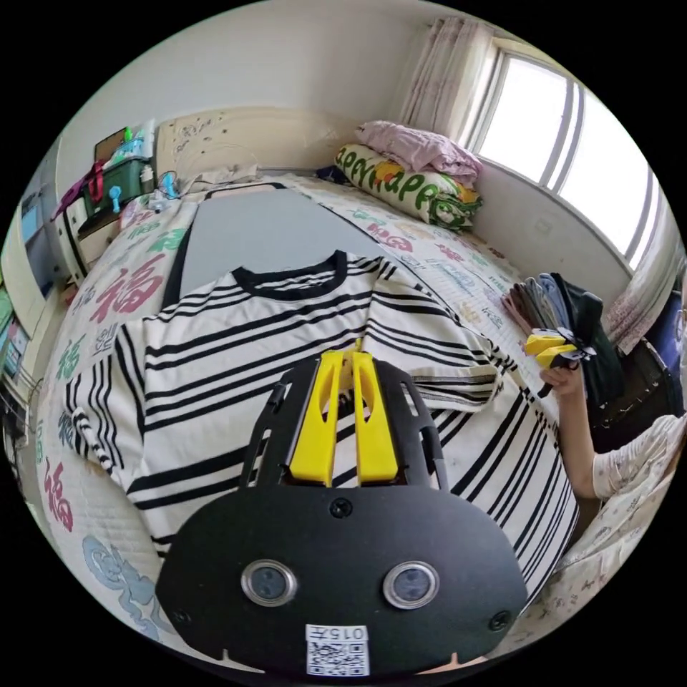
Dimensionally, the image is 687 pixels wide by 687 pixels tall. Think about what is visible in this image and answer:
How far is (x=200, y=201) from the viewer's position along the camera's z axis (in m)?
0.976

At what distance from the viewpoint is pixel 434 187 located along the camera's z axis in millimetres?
1174

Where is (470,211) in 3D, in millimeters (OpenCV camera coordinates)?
(1258, -1413, 1501)

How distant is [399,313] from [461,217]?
1.870m

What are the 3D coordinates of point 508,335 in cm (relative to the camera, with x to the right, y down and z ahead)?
(62.8, -6.1, 62.6)

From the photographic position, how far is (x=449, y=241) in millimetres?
1247

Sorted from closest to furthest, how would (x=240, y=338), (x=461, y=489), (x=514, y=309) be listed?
(x=461, y=489), (x=240, y=338), (x=514, y=309)

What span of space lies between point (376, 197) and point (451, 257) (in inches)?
48.61

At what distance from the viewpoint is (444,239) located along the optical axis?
48.67 inches

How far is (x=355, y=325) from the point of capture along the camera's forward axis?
43.6 cm

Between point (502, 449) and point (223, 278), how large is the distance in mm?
766

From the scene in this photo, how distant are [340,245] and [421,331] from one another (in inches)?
17.73

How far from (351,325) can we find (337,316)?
37 millimetres

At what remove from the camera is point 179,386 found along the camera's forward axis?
0.925 feet

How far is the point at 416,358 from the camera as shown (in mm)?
420

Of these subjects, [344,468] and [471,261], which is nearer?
[344,468]

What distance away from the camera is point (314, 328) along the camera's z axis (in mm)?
410

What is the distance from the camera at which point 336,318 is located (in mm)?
435

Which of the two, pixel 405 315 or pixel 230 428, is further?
pixel 405 315

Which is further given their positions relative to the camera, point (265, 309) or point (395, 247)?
point (395, 247)

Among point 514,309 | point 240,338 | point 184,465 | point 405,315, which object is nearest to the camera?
point 184,465

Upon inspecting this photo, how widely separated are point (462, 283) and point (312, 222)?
725 mm

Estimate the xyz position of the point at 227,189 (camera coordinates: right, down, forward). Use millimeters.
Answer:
(-996, -1358, 1181)
